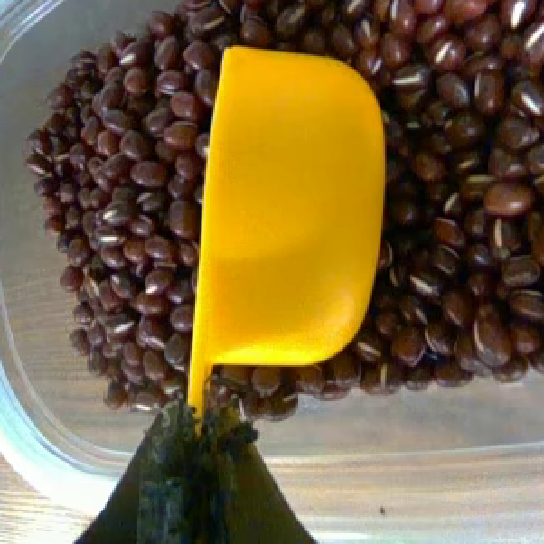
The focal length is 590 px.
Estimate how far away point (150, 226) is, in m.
0.133
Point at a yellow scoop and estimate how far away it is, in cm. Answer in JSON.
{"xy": [295, 172], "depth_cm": 10.2}
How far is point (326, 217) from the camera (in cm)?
10.1
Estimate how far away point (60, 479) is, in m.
0.123
